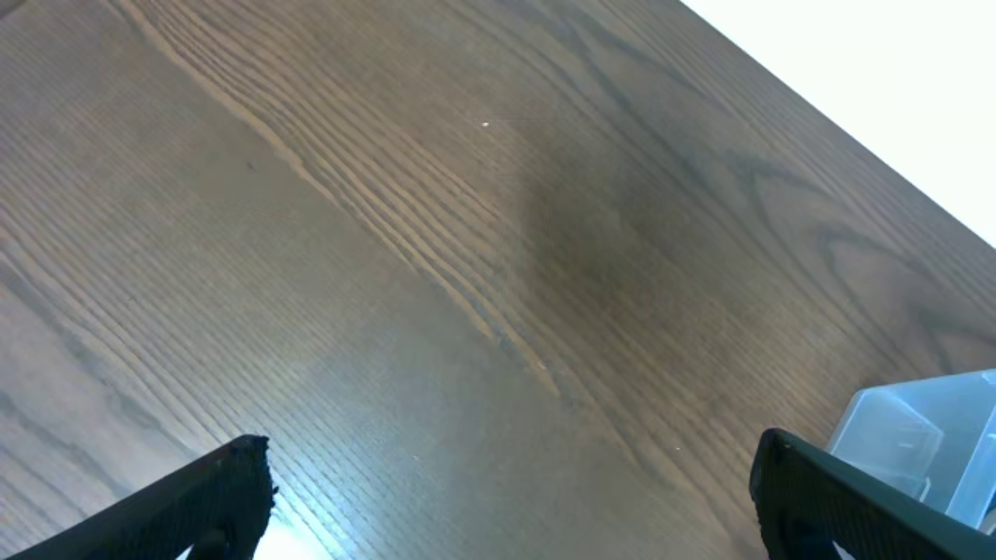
Query: Do we move right or left to line up with the container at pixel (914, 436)?
Result: right
Query: How far must the end effector move forward until its tips are level with the container in cm? Round it. Digits only.
Result: 22
